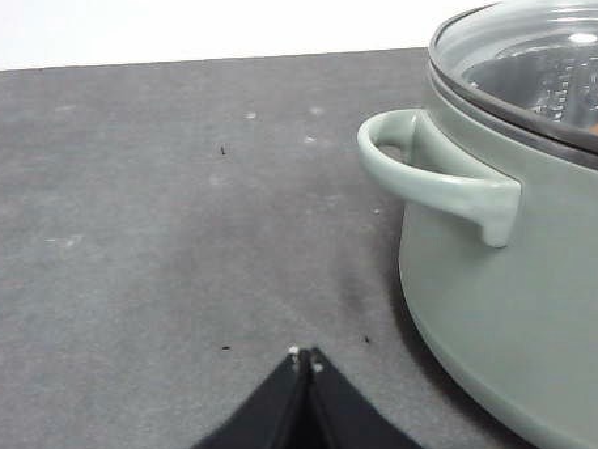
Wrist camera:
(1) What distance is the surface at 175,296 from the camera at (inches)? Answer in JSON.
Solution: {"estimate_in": 13.4}
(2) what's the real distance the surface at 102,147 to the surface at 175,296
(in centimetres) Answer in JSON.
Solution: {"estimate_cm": 23.4}
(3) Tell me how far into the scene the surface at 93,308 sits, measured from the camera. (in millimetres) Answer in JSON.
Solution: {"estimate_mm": 331}
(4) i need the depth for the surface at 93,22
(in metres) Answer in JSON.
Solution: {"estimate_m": 0.709}
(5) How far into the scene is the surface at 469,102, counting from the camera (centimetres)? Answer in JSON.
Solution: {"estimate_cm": 21.0}
